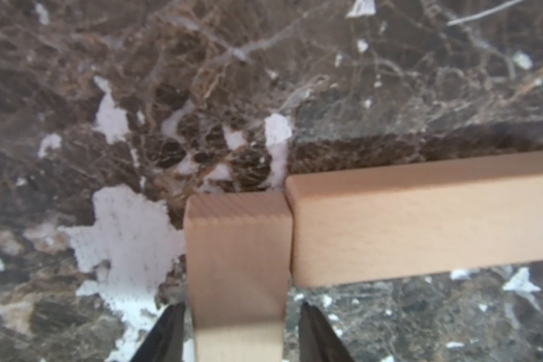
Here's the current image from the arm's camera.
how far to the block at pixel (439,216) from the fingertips 6.7 cm
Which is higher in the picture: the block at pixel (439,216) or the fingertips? the block at pixel (439,216)
